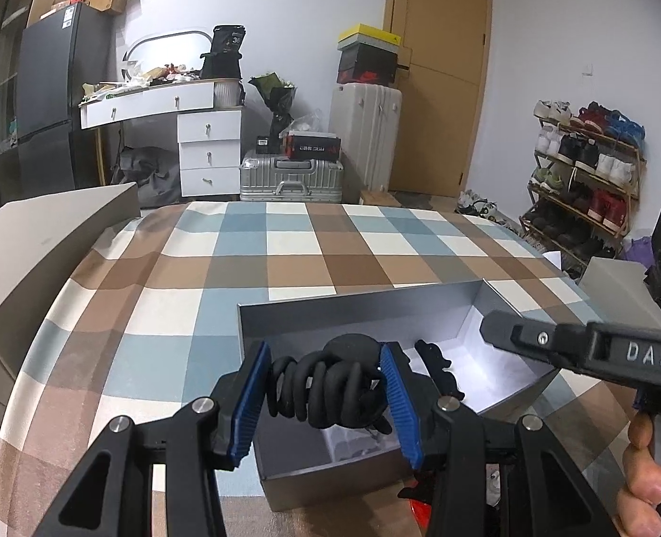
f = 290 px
**What depth would a depth sensor at the camera report for the slim black hair clip located at (438, 371) in centimeters? Answer in JSON.**
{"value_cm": 19}

**What depth would a depth sensor at the camera report for the spot at pixel (362, 160) in centimeters? Answer in JSON.**
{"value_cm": 150}

**What depth would a depth sensor at the camera report for the spot at pixel (457, 191) in centimeters? Answer in JSON.**
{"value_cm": 227}

**What depth would a depth sensor at the camera report for the spot at pixel (207, 200) in centimeters? Answer in JSON.**
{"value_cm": 153}

**What depth would a depth sensor at the camera report for the spot at pixel (214, 174) in centimeters? Answer in JSON.**
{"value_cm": 143}

**What depth would a depth sensor at the camera report for the spot at pixel (198, 45) in centimeters? Answer in JSON.**
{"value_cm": 127}

